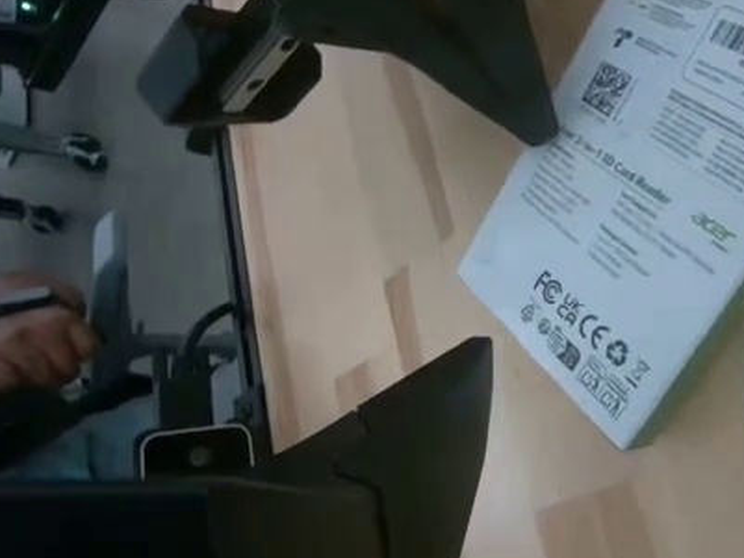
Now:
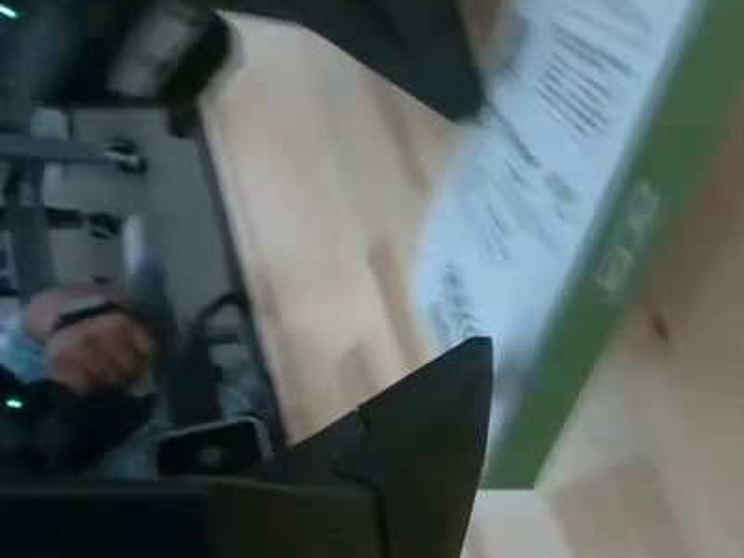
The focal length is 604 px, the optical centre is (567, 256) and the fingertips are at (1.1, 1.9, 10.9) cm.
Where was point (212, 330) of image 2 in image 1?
[207, 339]
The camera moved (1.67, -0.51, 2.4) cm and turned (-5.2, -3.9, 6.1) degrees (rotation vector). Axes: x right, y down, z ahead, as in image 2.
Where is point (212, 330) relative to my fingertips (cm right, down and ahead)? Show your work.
Match in image 1: (207, 339)
Lens distortion: small
With the camera's turn undone = (207, 339) rotated by (5.2, 3.9, -6.1) degrees = (271, 316)
Parallax in x = 271 − 212 = 59 px
Pixels from centre = 271 − 567 = -296 px
Depth = (focal length × move right − pixels from centre × move ahead) / parallax = (604 × 1.67 − (-296) × 2.4) / 59 = (1008.68 − (-710.4)) / 59 = 1719.08 / 59 = 29.1 cm
Right of the camera = (x − centre x) × depth / focal length = (212 − 567) × 29.1 / 604 = -17.1 cm
Down from the camera = (y − centre y) × depth / focal length = (330 − 256) × 29.1 / 604 = 3.6 cm
Offset = (right, down, depth) − fingertips = (-17.1, 3.6, 29.1) − (1.1, 1.9, 10.9) = (-18.2, 1.7, 18.2) cm
Would closing now pinch that exact spot? no
